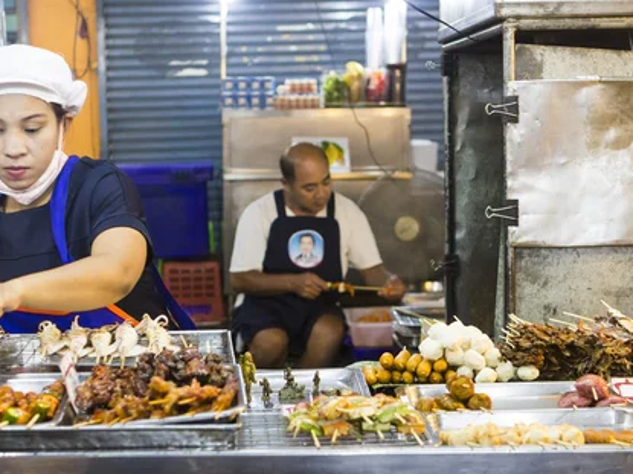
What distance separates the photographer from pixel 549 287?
4592 mm

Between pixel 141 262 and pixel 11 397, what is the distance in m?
1.01

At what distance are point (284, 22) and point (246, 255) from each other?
3507mm

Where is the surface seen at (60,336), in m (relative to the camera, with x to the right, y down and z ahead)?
(-0.90, 0.35, 3.75)

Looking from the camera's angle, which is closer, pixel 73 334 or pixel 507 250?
pixel 73 334

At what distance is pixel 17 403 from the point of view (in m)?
2.98

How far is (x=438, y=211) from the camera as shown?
29.1ft

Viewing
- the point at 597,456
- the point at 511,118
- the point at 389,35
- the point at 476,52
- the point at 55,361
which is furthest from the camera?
the point at 389,35

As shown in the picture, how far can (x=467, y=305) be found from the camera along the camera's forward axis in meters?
5.71

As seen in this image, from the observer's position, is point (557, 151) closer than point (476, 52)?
Yes

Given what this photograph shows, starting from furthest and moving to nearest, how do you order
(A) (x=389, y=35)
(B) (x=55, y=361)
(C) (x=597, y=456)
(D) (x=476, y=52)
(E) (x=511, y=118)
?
1. (A) (x=389, y=35)
2. (D) (x=476, y=52)
3. (E) (x=511, y=118)
4. (B) (x=55, y=361)
5. (C) (x=597, y=456)

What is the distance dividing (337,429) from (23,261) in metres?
1.76

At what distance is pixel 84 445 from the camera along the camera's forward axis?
276cm

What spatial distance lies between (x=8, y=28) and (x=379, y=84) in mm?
3520

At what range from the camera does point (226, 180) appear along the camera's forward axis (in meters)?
8.71

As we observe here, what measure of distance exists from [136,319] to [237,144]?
15.6ft

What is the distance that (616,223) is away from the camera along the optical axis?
14.8 ft

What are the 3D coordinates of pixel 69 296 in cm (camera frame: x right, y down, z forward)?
(-82, 20, 353)

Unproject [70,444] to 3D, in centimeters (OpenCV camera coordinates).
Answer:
(-64, 54, 276)

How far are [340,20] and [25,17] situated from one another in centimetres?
287

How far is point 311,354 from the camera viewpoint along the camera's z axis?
22.7 ft

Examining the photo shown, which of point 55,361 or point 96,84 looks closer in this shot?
point 55,361

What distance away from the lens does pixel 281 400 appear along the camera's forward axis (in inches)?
137
